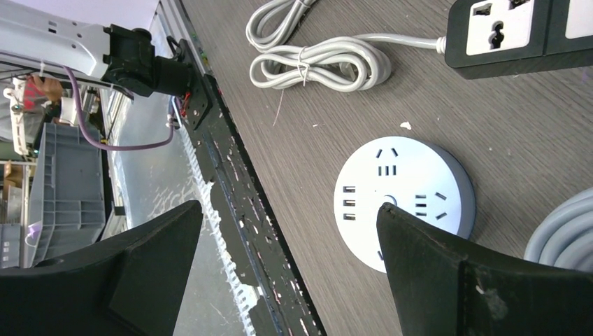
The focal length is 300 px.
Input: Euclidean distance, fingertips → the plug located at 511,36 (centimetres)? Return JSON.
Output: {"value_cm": 17.1}
